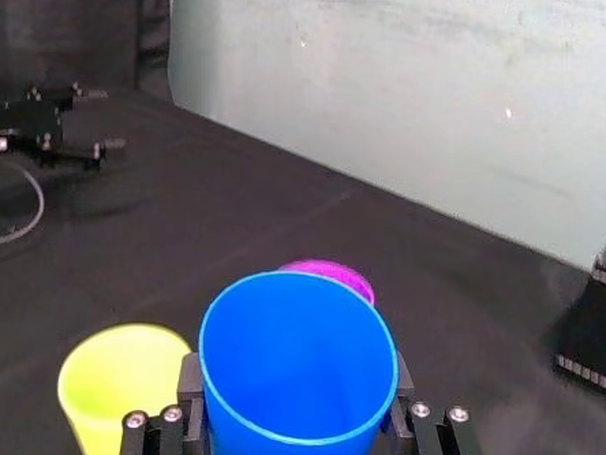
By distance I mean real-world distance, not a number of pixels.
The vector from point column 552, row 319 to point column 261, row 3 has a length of 822mm.
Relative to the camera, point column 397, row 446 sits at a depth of 158mm.
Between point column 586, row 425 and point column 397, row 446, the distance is 253mm.
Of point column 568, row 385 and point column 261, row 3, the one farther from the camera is point column 261, row 3.
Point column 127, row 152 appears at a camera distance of 682mm.
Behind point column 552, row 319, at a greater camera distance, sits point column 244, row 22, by 634mm.
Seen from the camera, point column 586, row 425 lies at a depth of 353mm.
